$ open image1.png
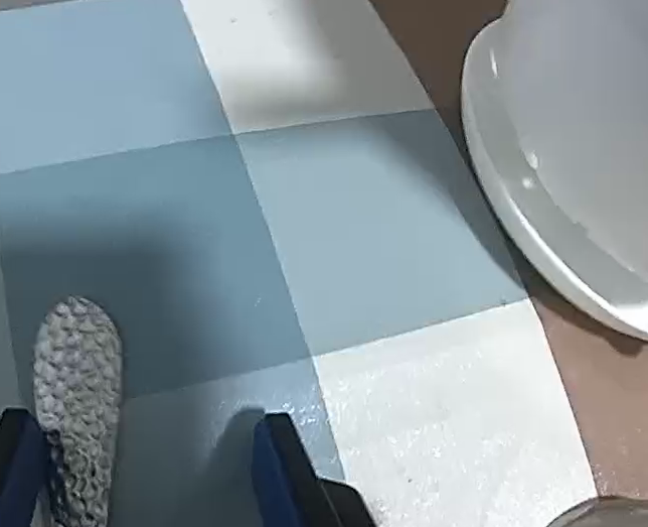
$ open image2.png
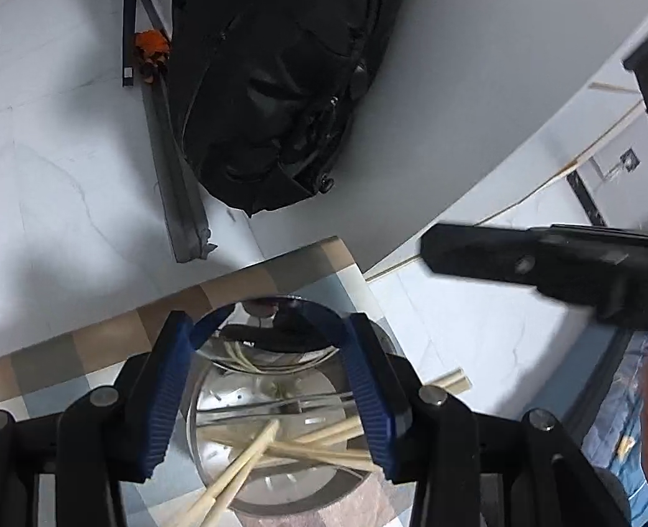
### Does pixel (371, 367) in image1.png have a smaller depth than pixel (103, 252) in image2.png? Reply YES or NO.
YES

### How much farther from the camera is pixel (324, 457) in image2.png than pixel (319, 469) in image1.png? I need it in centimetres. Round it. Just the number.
8

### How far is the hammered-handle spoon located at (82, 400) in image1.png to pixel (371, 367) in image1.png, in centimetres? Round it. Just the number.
6

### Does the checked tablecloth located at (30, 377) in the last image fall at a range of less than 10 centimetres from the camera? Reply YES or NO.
NO

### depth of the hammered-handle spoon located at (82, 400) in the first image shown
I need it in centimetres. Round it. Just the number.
12

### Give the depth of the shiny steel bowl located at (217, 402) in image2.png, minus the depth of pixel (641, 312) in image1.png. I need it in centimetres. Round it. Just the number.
2

